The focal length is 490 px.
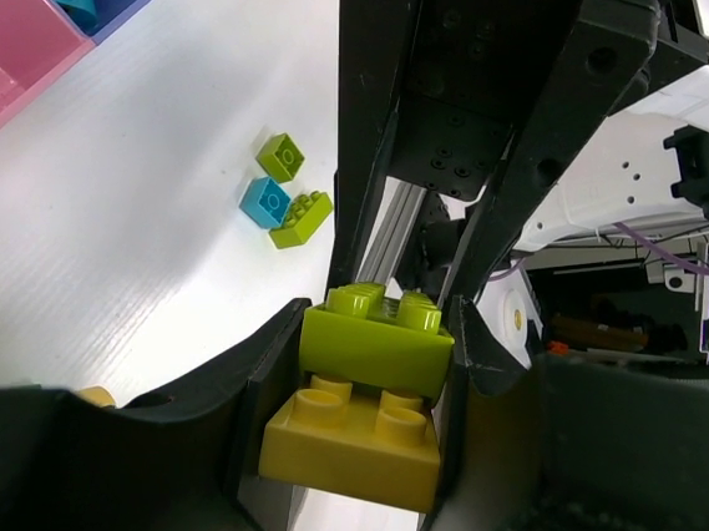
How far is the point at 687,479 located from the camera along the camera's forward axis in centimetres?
3.6

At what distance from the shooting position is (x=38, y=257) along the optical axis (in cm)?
28.4

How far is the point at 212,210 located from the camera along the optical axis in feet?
1.293

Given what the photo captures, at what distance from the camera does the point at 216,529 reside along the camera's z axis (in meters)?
0.071

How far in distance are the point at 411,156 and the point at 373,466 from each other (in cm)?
13.6

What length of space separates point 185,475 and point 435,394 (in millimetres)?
61

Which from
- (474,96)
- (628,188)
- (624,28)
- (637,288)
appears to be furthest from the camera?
(637,288)

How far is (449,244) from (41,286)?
1.567ft

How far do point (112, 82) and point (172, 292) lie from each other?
0.491ft

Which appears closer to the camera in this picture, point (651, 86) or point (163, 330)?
point (651, 86)

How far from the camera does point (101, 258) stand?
315mm

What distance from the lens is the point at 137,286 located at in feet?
1.093

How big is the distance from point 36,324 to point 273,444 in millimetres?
253

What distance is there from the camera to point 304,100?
51.1cm

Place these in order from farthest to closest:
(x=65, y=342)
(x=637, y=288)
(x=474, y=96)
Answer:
(x=637, y=288)
(x=65, y=342)
(x=474, y=96)

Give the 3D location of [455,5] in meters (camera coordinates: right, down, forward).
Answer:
(0.029, -0.074, 0.136)

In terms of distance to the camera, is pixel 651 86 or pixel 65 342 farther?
pixel 65 342

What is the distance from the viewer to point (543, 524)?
39mm

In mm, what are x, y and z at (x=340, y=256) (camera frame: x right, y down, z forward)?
(-4, -3, 163)

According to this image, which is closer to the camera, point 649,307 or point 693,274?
point 693,274

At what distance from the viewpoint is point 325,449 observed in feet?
0.286

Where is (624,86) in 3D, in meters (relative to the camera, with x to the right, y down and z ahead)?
(0.070, -0.046, 0.123)

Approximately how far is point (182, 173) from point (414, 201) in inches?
14.73
